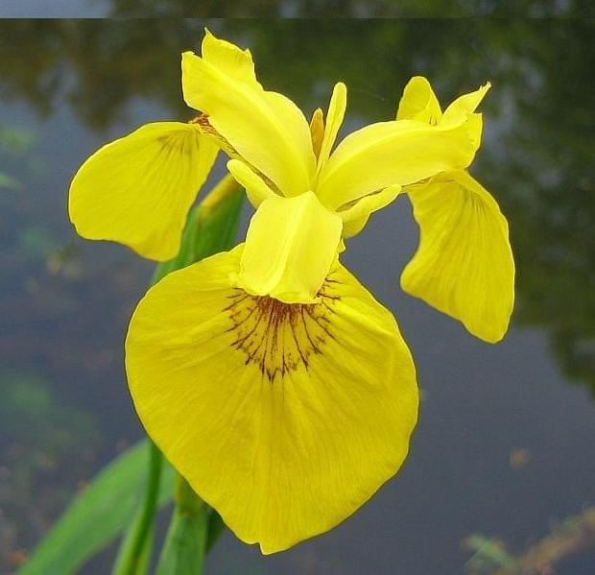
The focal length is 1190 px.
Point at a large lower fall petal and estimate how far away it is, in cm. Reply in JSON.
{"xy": [273, 398], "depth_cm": 18.7}
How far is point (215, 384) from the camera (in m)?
0.19
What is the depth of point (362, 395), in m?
0.19
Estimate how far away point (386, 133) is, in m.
0.21
